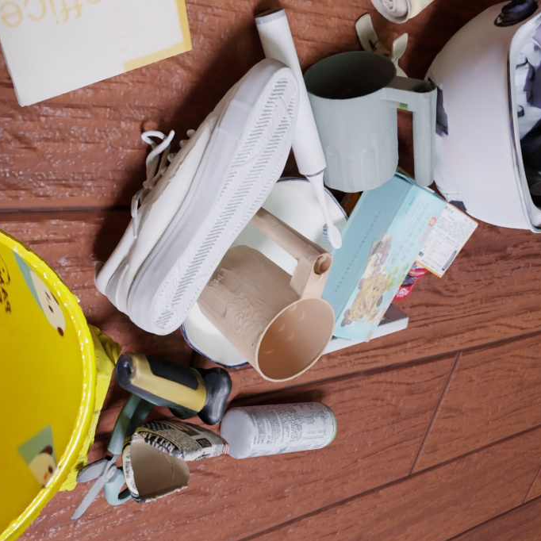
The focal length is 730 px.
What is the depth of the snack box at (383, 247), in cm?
74.4
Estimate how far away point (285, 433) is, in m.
0.840
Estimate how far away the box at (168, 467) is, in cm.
70.7
